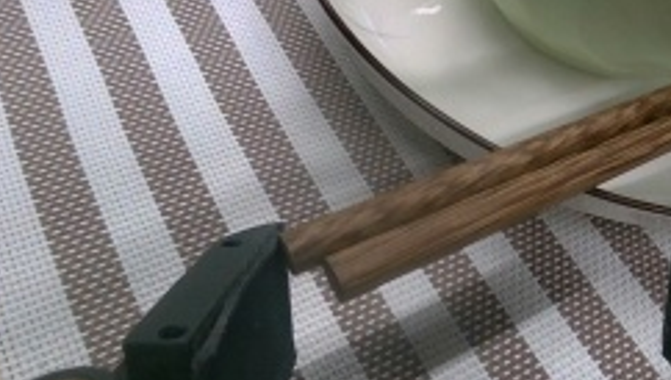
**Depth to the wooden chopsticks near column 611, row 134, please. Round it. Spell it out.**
Ten centimetres.

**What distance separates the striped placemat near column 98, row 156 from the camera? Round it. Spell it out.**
Fifteen centimetres.

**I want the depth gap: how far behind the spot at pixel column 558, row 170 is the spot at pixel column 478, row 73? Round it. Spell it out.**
Six centimetres.

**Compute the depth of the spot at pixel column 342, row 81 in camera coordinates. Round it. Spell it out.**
Seventeen centimetres.

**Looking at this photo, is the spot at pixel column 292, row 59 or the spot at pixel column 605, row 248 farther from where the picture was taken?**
The spot at pixel column 292, row 59.

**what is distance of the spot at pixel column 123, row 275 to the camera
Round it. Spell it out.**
Thirteen centimetres.

